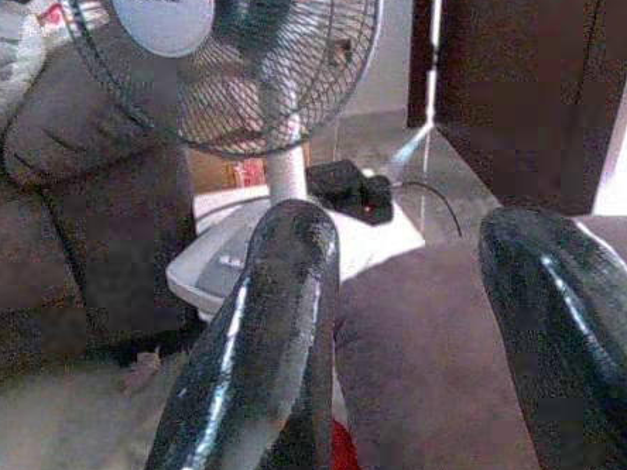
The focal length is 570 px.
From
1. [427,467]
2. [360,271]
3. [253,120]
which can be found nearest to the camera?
[427,467]

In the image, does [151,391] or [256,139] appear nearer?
[256,139]

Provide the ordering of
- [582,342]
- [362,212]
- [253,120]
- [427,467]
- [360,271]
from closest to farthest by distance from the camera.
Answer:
[582,342] < [427,467] < [360,271] < [253,120] < [362,212]

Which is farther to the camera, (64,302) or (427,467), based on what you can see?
(64,302)

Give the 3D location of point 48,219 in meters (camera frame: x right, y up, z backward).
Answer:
(-0.411, 0.025, -0.926)

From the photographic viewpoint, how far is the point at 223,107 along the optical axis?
2.026ft

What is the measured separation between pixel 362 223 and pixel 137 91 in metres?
0.38

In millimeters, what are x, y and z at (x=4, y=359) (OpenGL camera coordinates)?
(-531, -215, -1033)

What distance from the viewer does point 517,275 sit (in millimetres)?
80

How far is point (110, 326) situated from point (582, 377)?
108.4 centimetres

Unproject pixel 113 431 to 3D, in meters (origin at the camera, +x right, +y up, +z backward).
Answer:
(-0.345, -0.342, -1.025)

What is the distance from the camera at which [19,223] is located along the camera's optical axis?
35.77 inches

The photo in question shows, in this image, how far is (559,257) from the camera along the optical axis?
73 millimetres

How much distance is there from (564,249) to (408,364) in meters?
0.33

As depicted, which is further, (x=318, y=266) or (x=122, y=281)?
(x=122, y=281)

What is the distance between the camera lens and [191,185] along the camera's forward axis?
0.98 m

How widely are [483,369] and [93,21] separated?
53.3 centimetres

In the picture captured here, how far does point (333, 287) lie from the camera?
0.08m

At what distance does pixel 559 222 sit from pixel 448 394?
316 mm

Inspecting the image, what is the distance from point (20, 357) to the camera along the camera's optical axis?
3.418ft

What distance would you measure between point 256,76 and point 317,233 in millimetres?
531

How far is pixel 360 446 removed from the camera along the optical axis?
1.342 ft

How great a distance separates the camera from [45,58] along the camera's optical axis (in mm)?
1014
